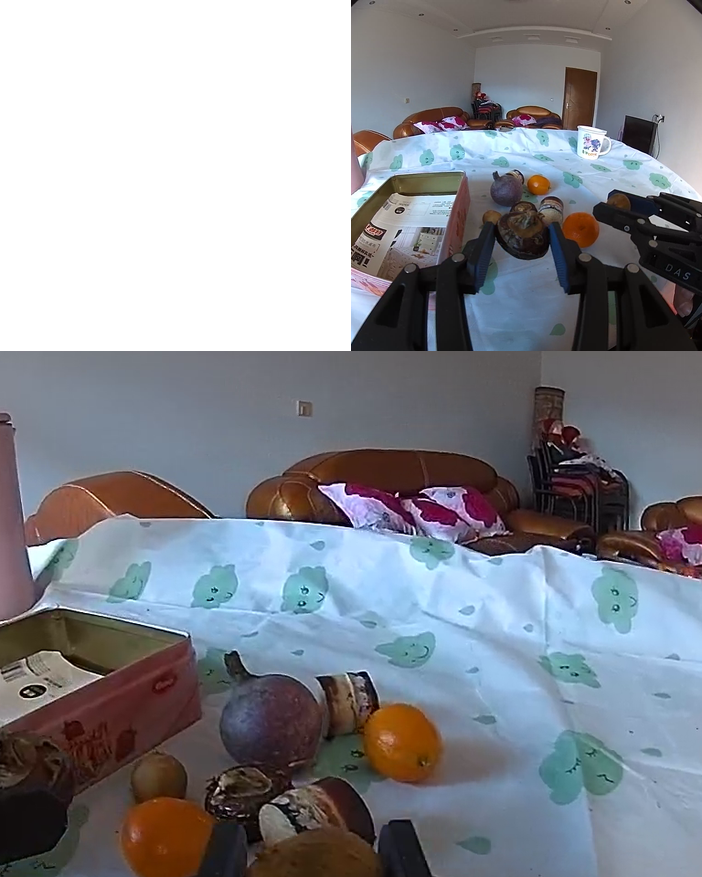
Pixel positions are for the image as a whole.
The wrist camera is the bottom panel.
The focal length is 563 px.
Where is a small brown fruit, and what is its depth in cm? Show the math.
Location: (157, 776)
Edges: (130, 779), (186, 773)
Span in pixels = sqrt((186 - 130)^2 + (779 - 773)^2) = 56 px
Real span ≈ 2.5 cm
Distance from the camera = focal length * real span / span in pixels = 563 * 2.5 / 56 = 25.1 cm
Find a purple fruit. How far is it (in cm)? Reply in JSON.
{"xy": [271, 722], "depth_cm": 24.8}
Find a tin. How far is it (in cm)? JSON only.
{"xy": [119, 708], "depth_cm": 26.5}
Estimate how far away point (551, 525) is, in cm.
332.2
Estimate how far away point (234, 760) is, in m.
0.279
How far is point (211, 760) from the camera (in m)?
0.280
